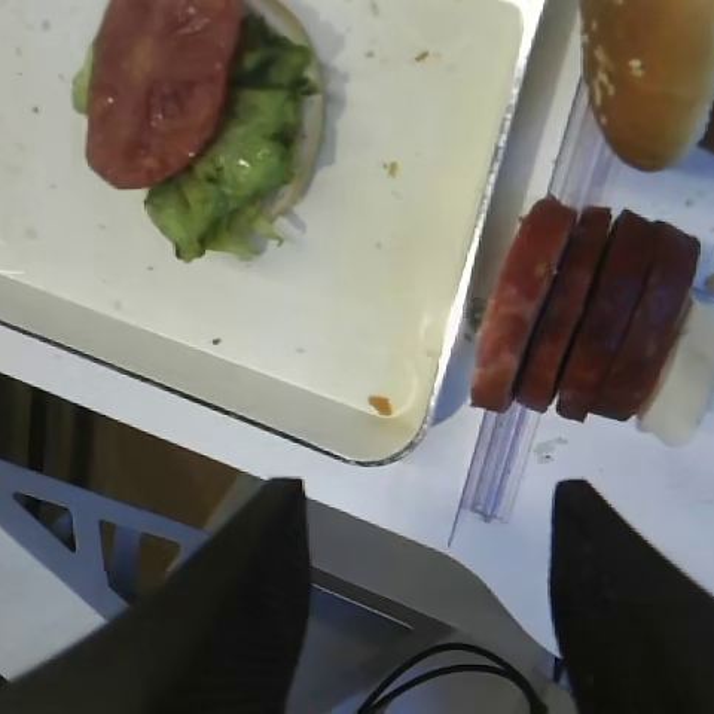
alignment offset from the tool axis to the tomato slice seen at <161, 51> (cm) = left: 9.0, up: 7.2
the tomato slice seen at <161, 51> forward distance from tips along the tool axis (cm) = 16.9
